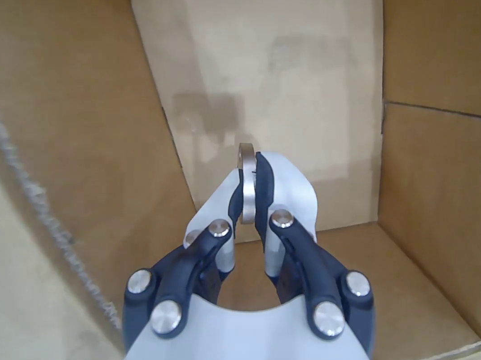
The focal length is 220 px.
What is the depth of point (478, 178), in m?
0.12
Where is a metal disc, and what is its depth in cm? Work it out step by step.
Position in the image: (248, 186)
Endpoints: (247, 143), (247, 223)
Size in pixels = 223 − 143 = 80 px
Actual size ≈ 4.6 cm
Distance = focal length × actual size ÷ size in pixels = 220 × 4.6 ÷ 80 = 12.6 cm
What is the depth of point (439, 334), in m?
0.14
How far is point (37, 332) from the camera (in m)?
0.09
